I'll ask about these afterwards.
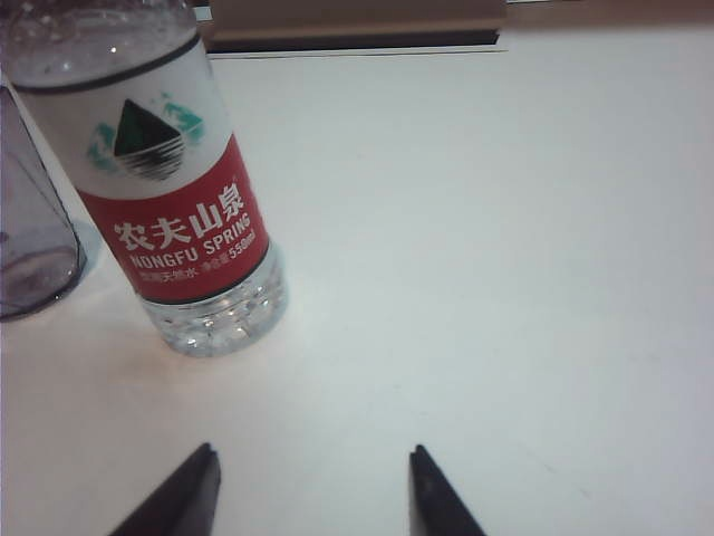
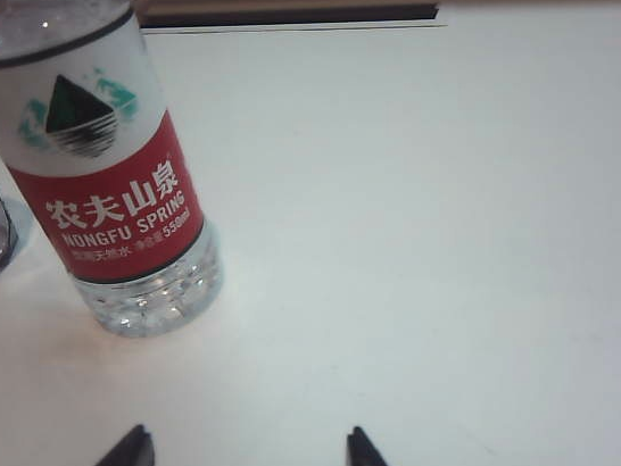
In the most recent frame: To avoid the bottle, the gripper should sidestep right.
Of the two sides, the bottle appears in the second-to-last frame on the left.
